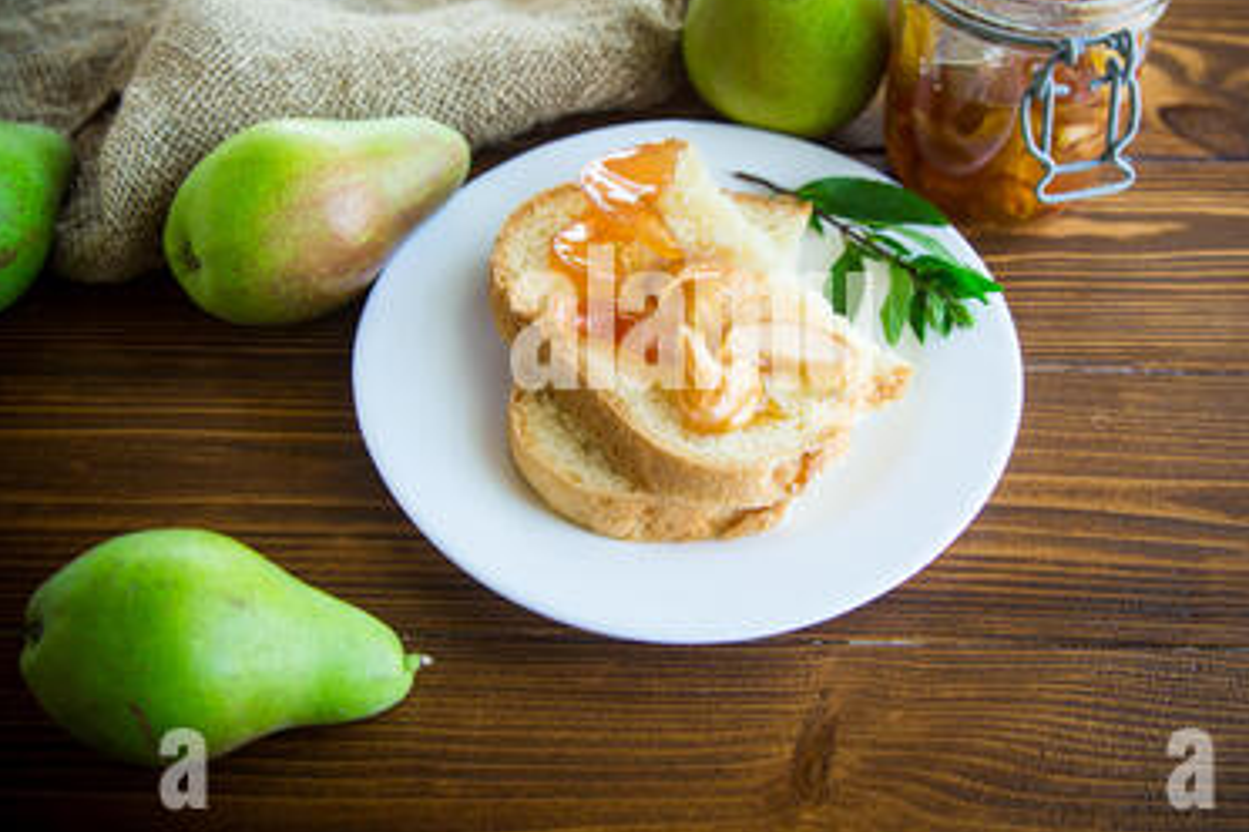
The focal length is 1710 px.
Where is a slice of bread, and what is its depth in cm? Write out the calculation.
Position in the image: (653, 407)
Endpoints: (505, 226), (841, 451)
Apparent size = √((841 - 505)² + (451 - 226)²) = 404 px
True size ≈ 11.4 cm
Depth = focal length × true size / apparent size = 1710 × 11.4 / 404 = 48.3 cm
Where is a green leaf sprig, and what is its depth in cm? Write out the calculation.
Position in the image: (898, 249)
Endpoints: (740, 172), (972, 323)
Apparent size = √((972 - 740)² + (323 - 172)²) = 277 px
True size ≈ 8.5 cm
Depth = focal length × true size / apparent size = 1710 × 8.5 / 277 = 52.5 cm
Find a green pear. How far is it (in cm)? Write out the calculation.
Position in the image: (199, 649)
Endpoints: (28, 635), (424, 662)
Apparent size = √((424 - 28)² + (662 - 635)²) = 397 px
True size ≈ 9.7 cm
Depth = focal length × true size / apparent size = 1710 × 9.7 / 397 = 41.8 cm
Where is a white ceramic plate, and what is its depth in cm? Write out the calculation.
Position in the image: (663, 585)
Endpoints: (354, 364), (985, 498)
Apparent size = √((985 - 354)² + (498 - 364)²) = 645 px
True size ≈ 18.0 cm
Depth = focal length × true size / apparent size = 1710 × 18.0 / 645 = 47.7 cm
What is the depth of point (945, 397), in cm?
49.8
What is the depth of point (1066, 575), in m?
0.488
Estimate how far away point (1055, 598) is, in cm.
48.3
